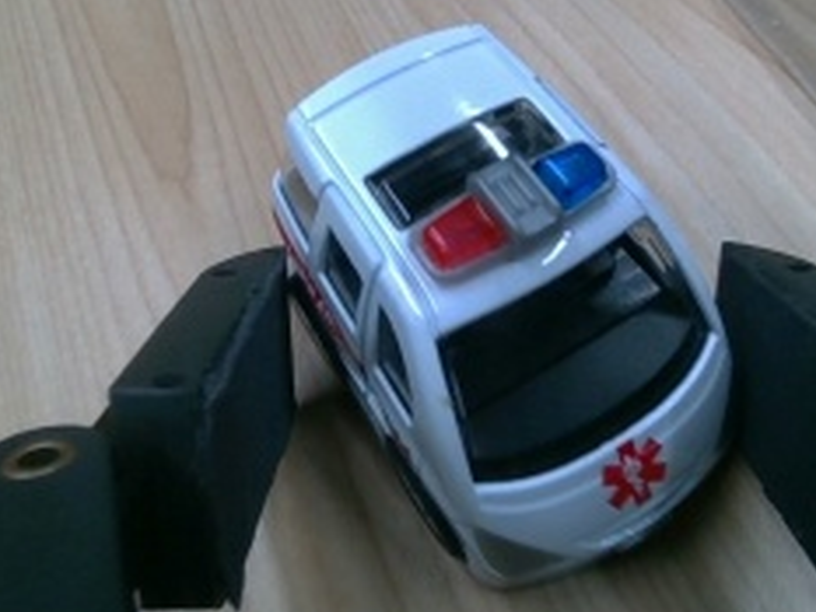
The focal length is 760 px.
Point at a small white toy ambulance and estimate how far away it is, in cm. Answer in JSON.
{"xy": [502, 295], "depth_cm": 7.4}
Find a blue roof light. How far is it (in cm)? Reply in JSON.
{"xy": [576, 173], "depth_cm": 7.8}
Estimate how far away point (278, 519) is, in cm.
10.2
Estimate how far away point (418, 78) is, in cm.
8.6
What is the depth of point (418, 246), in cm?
7.6
